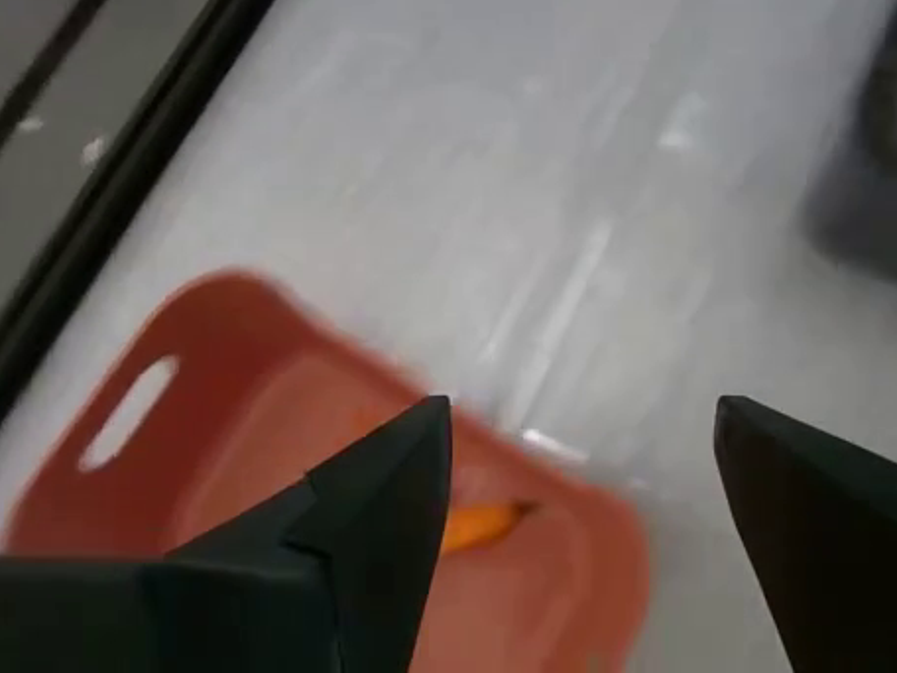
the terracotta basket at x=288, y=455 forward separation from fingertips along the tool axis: 6 inches
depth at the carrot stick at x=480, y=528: 11 inches
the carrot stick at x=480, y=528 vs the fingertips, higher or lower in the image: Lower
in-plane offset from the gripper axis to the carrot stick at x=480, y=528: Left by 1 inch, down by 5 inches
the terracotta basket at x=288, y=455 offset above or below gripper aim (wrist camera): Down by 4 inches
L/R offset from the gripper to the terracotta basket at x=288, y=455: Left by 5 inches
